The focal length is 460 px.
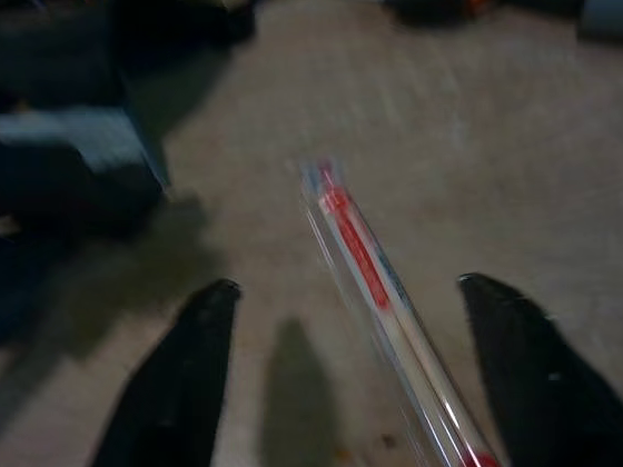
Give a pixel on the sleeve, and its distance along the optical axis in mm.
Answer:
[383,287], 139 mm

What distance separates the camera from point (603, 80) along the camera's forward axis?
0.568 feet

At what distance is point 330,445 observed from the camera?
0.387 ft

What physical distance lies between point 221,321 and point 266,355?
0.04 m

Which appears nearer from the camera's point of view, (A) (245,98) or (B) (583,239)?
(B) (583,239)

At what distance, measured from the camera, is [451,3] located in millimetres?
205

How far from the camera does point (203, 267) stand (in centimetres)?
15.5

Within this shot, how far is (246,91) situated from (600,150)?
14.1 cm

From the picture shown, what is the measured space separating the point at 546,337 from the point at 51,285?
15.4 cm

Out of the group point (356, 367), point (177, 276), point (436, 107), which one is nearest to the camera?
point (356, 367)

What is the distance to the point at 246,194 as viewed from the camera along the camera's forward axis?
169 mm

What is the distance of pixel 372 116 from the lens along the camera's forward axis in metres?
0.18

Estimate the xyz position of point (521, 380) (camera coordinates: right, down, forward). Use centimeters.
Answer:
(3.6, 2.6, 8.0)

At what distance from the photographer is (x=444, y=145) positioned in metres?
0.17

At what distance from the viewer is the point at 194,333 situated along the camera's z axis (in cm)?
8.3

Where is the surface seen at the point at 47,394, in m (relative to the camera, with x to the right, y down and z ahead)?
(-0.080, 0.049, 0.136)

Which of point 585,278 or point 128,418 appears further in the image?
point 585,278
